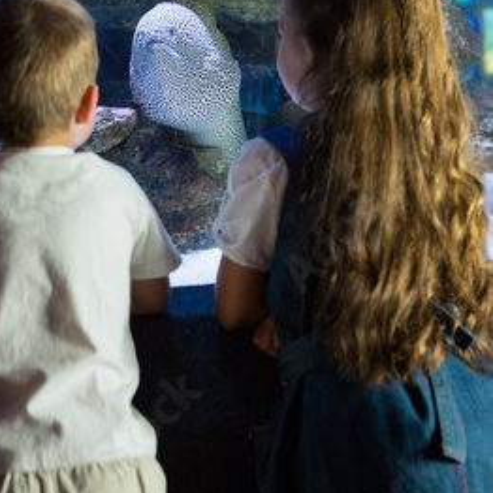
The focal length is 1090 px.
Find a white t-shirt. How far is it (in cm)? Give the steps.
Pixel: (29, 313)
Opposite edges: (6, 471), (47, 147)
Size in the image = √((47 − 6)² + (471 − 147)²) = 327 px
True size ≈ 40.0 cm
Depth = focal length × true size ÷ size in the image = 1090 × 40.0 ÷ 327 = 133.3 cm
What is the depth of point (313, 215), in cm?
135.7
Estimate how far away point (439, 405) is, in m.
1.332
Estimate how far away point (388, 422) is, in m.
1.326
